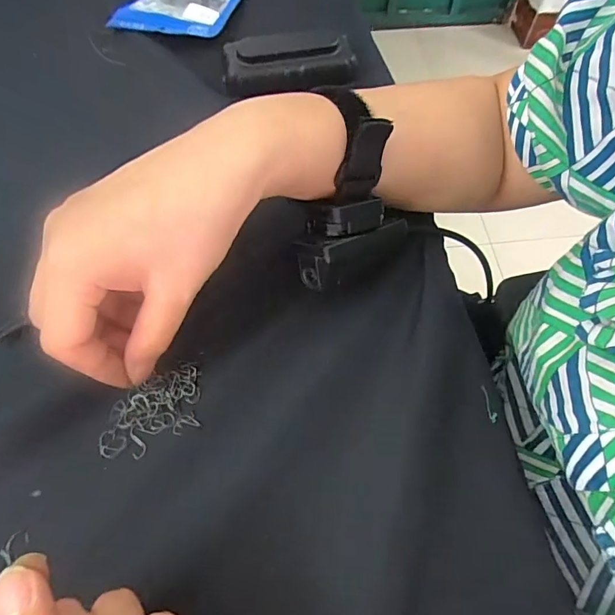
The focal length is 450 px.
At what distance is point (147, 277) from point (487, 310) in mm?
396

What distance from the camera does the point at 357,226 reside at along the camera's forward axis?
249 millimetres

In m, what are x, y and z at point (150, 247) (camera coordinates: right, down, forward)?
(-0.068, -0.026, 0.198)

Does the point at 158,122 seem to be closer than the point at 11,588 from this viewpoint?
No

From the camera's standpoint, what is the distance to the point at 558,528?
0.893 ft

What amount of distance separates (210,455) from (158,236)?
4.73 inches

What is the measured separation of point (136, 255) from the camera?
19.7cm

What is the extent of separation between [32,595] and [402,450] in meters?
0.174

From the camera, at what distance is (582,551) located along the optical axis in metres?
0.264

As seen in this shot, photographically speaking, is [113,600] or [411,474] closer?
[113,600]

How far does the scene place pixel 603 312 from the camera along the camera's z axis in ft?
0.657

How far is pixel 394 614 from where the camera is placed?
228 millimetres

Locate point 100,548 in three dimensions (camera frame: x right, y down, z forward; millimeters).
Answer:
(-100, 116, 228)

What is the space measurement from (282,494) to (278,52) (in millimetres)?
323

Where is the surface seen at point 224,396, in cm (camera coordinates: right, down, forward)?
(-4.6, 4.9, 25.5)

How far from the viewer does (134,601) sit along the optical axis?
19.2cm

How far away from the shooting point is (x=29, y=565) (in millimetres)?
163

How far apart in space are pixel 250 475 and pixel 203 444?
3.0 cm

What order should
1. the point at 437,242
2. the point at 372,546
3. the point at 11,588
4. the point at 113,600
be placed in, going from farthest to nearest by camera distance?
the point at 437,242 → the point at 372,546 → the point at 113,600 → the point at 11,588

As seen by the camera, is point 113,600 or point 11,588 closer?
point 11,588

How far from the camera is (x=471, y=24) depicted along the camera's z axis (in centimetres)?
177.9

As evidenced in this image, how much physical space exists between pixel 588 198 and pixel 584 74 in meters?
0.066

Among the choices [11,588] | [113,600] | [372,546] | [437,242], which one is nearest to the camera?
[11,588]
